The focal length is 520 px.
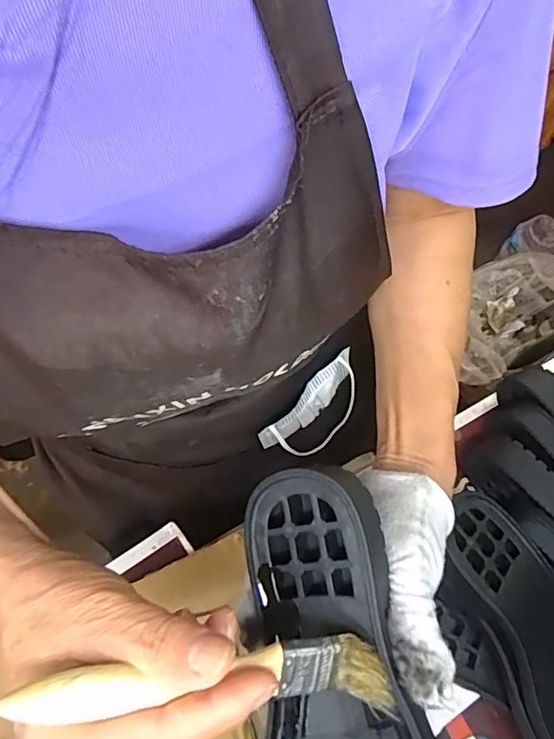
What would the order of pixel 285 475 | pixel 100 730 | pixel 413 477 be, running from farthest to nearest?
pixel 413 477, pixel 285 475, pixel 100 730

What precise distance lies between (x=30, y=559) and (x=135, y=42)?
0.206 m

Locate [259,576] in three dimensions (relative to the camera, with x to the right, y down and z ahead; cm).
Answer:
(-0.8, 9.6, 24.4)

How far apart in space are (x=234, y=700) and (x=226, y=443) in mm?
206

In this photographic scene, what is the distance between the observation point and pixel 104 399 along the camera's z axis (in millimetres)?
232

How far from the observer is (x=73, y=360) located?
207mm

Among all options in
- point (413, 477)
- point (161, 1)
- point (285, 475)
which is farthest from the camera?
point (413, 477)

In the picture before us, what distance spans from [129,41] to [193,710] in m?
0.222

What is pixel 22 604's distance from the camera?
213 millimetres

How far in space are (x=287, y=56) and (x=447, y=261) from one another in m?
0.203

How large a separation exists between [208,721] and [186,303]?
0.486 feet

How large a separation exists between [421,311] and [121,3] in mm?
237

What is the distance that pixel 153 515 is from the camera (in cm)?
44.2

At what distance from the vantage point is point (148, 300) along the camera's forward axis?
199 millimetres

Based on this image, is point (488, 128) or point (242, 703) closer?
point (242, 703)

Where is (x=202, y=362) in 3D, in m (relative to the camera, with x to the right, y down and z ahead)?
(-0.030, -0.003, 0.215)

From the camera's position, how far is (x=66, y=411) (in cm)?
24.9

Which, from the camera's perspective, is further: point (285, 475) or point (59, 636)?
point (285, 475)

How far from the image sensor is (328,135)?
0.197 m

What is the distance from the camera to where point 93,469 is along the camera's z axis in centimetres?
43.0

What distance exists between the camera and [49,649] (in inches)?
7.79

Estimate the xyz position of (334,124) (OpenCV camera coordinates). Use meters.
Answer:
(0.022, -0.093, 0.195)

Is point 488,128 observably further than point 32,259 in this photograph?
Yes
